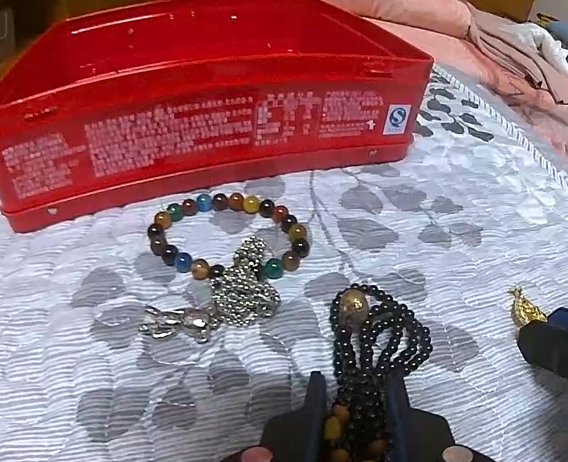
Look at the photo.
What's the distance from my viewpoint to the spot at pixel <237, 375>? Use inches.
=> 5 inches
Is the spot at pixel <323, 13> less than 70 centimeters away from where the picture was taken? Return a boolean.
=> True
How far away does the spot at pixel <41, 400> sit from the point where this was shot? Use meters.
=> 0.11 meters
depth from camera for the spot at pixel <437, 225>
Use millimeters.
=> 189 millimeters
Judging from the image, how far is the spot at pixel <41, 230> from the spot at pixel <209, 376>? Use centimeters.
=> 13 centimeters
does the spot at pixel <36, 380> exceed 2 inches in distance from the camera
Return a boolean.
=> True
